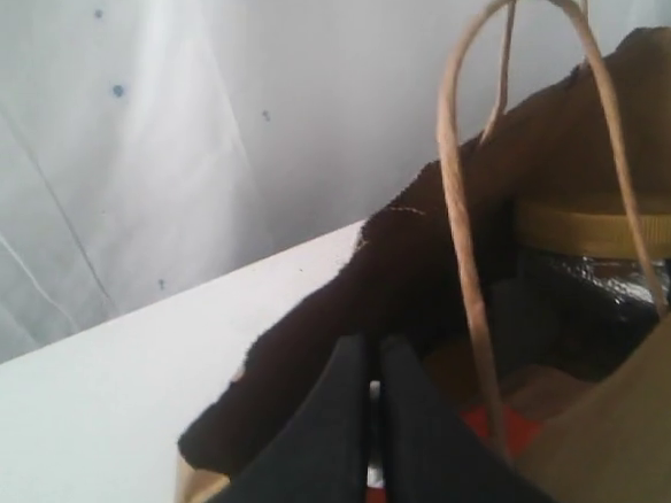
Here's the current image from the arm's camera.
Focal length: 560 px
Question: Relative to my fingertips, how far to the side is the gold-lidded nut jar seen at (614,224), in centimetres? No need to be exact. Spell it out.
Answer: ten centimetres right

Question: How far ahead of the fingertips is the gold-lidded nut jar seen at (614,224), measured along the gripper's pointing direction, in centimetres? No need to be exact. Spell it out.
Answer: thirteen centimetres

